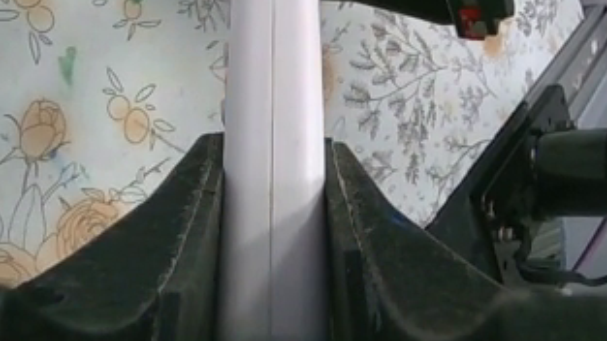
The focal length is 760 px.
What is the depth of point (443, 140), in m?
0.46
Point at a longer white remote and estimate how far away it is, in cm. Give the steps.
Pixel: (274, 254)
Opposite edges: (225, 133), (322, 133)
Span in the image = 322 - 225 = 97 px
Real span ≈ 1.5 cm
Depth = focal length × real span / span in the image = 760 × 1.5 / 97 = 11.8 cm
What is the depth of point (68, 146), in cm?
24.4
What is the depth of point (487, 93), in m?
0.52
